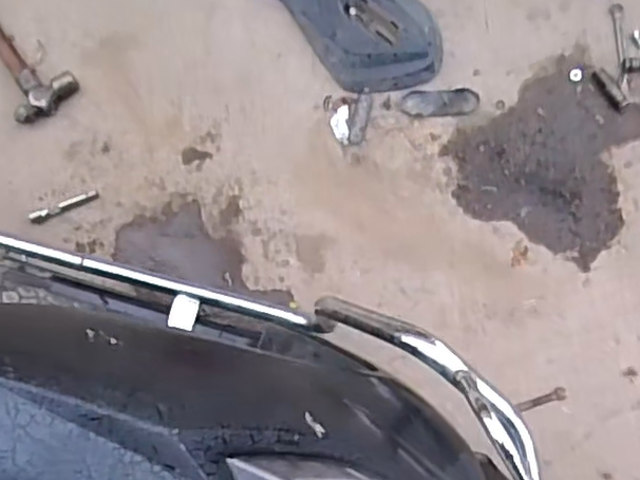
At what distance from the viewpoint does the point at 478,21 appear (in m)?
1.20

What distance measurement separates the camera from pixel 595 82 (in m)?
1.16

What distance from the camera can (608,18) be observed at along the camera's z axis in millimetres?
1176

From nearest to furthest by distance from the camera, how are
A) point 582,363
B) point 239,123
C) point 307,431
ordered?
point 307,431 → point 582,363 → point 239,123

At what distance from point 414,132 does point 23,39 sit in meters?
0.73

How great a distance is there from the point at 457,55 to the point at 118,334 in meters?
0.94

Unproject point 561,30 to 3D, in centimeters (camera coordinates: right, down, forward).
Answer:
(40.5, -35.1, 118.8)

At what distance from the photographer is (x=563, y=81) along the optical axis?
1174 mm

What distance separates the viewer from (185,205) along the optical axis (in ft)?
4.04

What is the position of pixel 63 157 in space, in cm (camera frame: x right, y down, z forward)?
(-44.8, -14.5, 127.1)

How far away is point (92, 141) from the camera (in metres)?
1.27

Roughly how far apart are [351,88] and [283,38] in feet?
0.49

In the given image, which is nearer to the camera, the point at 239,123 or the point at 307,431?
the point at 307,431

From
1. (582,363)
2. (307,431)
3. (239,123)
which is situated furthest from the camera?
(239,123)

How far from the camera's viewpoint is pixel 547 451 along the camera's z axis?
1.10m

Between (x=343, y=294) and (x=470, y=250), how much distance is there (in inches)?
8.67

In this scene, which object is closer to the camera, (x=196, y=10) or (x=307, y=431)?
(x=307, y=431)

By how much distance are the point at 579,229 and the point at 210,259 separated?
61.1cm

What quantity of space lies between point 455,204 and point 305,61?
1.162ft

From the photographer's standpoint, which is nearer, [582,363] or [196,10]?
[582,363]

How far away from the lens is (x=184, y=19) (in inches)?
50.51

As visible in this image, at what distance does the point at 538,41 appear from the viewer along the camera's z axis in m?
1.19

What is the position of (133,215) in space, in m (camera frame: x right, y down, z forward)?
(-0.321, -0.043, 1.246)
